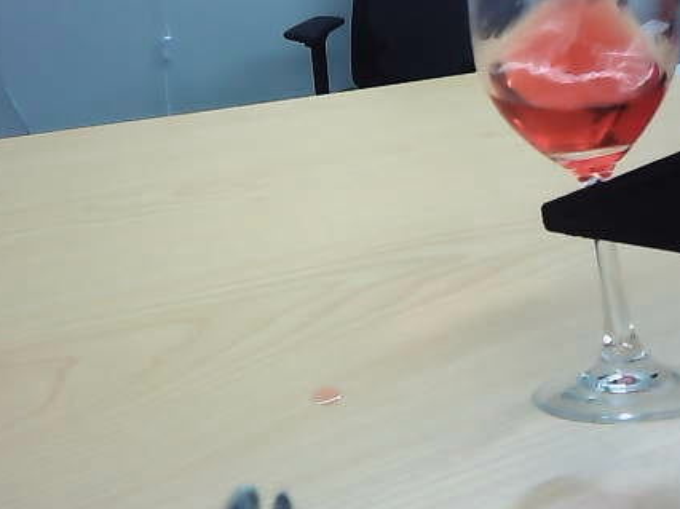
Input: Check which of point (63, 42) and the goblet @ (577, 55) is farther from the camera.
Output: point (63, 42)
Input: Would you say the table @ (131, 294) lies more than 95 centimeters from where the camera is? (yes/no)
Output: No
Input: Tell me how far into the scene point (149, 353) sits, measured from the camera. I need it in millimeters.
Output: 389
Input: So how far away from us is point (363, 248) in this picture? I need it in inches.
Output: 19.5
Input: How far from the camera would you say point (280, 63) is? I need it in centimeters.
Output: 196.8
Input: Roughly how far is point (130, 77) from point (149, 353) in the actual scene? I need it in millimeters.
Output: 1562
